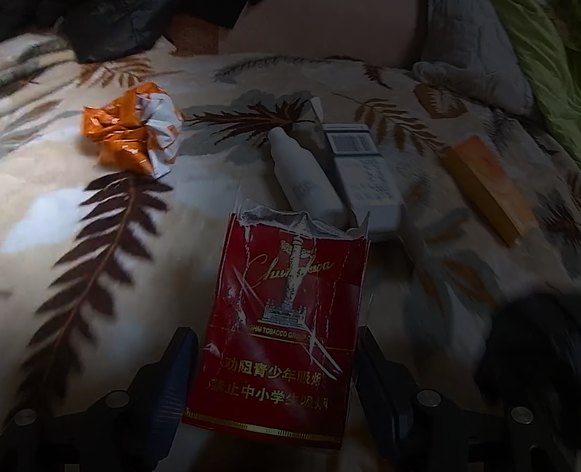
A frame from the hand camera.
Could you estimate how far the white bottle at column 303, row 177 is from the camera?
0.203 meters
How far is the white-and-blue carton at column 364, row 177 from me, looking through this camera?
0.198 meters
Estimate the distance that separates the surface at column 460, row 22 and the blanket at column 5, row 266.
0.699 meters
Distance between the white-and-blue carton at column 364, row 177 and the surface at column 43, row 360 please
0.204 meters
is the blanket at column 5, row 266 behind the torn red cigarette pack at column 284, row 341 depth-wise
yes
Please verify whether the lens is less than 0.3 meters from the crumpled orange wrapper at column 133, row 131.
yes
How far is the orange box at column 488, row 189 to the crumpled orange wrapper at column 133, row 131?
0.277 meters
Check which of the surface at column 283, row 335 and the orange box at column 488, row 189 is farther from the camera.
the orange box at column 488, row 189
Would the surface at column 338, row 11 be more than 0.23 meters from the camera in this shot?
yes
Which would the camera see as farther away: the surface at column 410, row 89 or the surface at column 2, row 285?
the surface at column 410, row 89
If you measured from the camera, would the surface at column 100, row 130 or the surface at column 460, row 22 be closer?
the surface at column 100, row 130
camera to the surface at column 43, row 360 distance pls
0.115 meters
